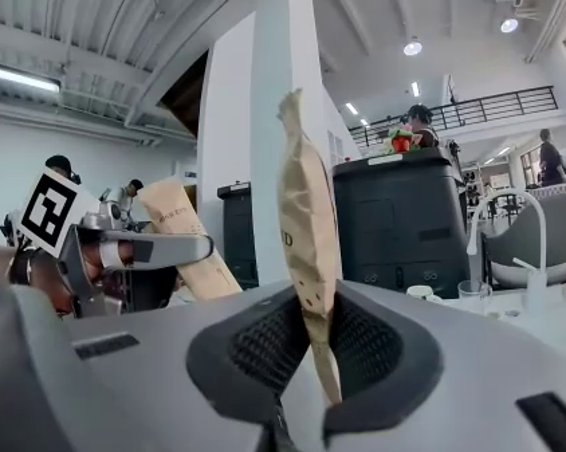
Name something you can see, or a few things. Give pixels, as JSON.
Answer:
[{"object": "cup", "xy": [423, 294]}]

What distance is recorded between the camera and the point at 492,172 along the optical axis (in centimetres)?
389.5

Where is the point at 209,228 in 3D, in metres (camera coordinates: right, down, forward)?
(-0.503, 0.028, 1.418)

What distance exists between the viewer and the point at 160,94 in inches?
80.87

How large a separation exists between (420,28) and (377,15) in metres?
1.246

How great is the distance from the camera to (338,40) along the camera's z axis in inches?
149.53

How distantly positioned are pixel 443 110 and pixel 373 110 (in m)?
2.225

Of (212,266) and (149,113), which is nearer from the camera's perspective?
(212,266)

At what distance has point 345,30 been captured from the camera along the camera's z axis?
11.162 feet

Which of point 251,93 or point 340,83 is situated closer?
point 251,93

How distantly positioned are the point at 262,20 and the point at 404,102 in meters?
6.268

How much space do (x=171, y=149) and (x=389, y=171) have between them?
4136 millimetres

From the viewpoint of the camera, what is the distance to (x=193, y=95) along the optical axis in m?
2.158

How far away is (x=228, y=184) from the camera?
4.996 feet

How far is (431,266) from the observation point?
645 millimetres

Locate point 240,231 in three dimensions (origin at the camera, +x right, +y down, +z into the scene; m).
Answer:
(-0.248, 0.034, 1.220)

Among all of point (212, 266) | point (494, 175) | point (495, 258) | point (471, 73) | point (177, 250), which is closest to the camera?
point (177, 250)

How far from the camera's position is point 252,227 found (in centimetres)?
116.3
